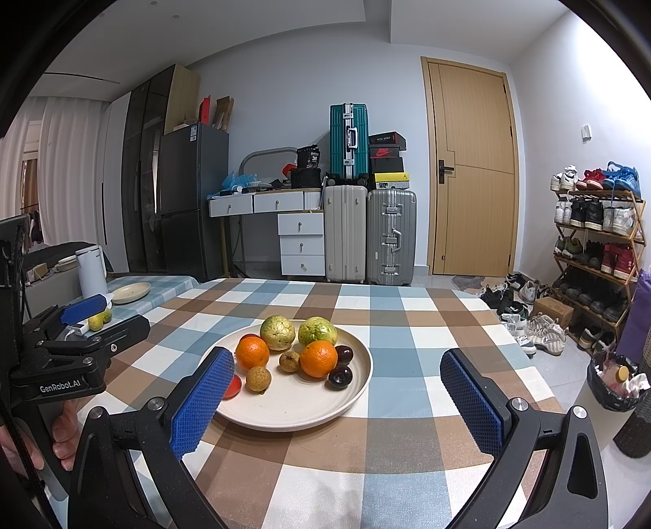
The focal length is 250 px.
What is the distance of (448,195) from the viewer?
2.022 m

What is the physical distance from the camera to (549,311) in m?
0.949

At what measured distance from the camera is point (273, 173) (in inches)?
87.55

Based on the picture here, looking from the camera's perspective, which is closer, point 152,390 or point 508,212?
point 152,390

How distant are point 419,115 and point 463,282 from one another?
1.579 metres

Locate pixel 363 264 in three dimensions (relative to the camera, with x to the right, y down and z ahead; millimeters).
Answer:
(279, 1, 1811)

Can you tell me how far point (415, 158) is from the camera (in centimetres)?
200.0

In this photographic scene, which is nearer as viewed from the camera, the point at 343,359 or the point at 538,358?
the point at 343,359

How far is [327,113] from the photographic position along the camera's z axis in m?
2.027

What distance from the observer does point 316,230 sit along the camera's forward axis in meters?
1.818

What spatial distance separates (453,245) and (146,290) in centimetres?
232.8

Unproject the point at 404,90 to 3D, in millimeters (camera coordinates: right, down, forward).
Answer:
(712, -1647, 1841)

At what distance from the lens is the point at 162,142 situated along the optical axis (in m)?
1.825

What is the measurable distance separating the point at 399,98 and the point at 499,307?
6.407ft

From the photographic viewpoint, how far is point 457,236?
2096 millimetres

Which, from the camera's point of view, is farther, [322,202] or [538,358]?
[322,202]

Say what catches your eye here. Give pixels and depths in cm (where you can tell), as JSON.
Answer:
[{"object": "shoe rack", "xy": [599, 244]}, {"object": "bin", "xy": [617, 387]}, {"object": "empty cream plate", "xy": [131, 292], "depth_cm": 75.4}]

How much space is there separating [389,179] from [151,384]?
1.834 m
